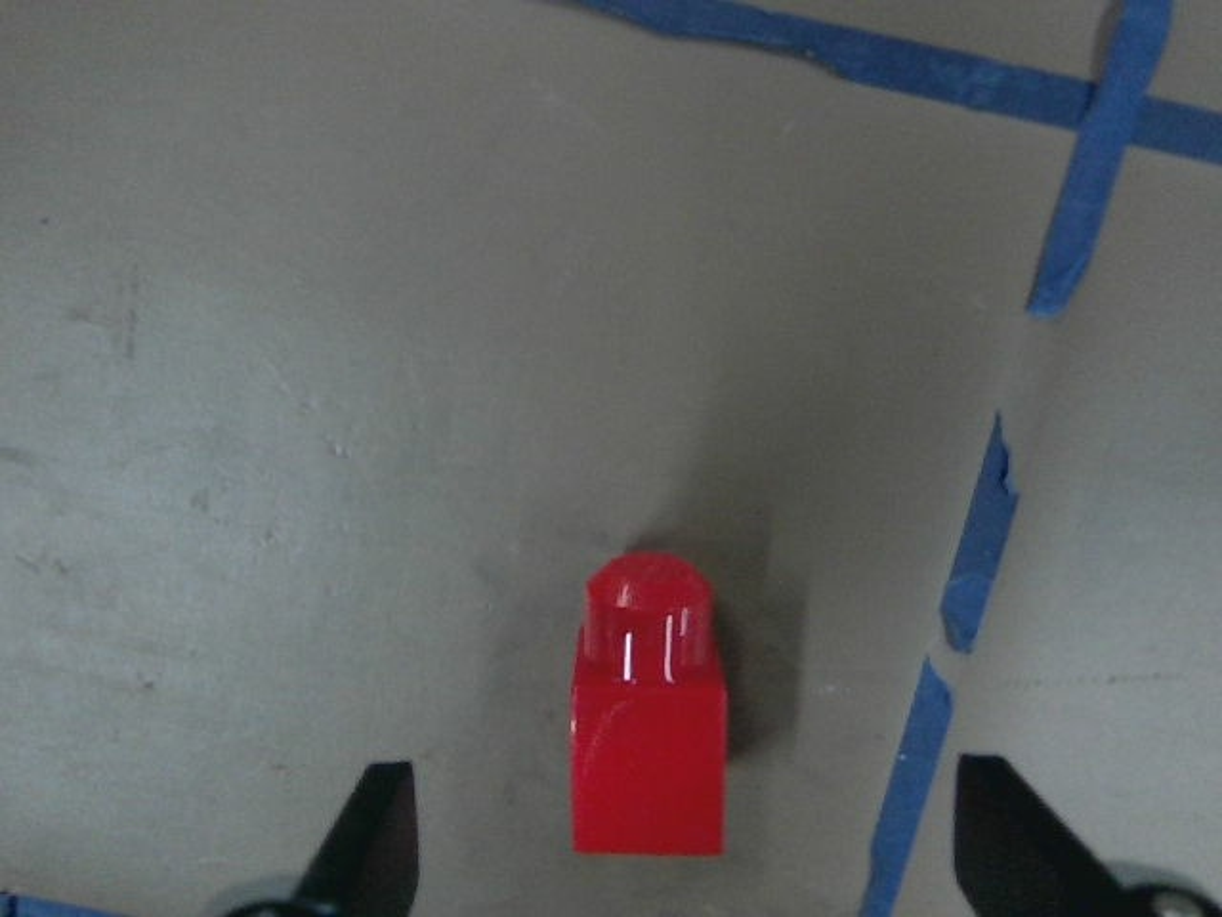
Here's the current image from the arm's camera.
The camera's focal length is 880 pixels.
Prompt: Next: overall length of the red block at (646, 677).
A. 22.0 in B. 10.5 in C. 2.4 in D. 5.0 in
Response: C.

